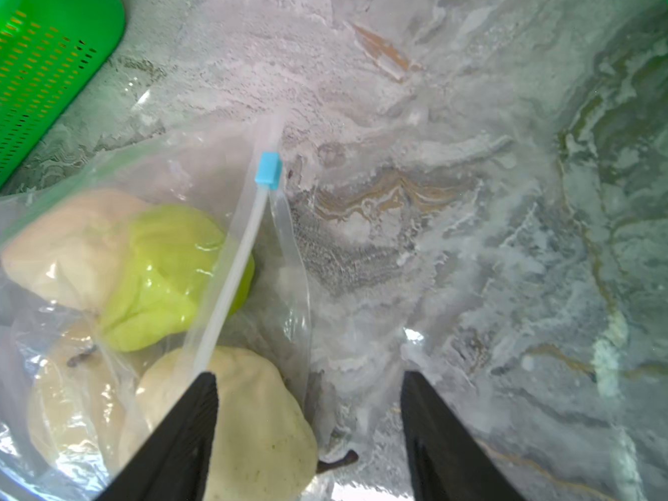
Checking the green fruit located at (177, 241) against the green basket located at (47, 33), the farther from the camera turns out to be the green basket.
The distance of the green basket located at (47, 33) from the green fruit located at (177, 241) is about 23.7 cm.
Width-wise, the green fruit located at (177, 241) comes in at 4.4 cm.
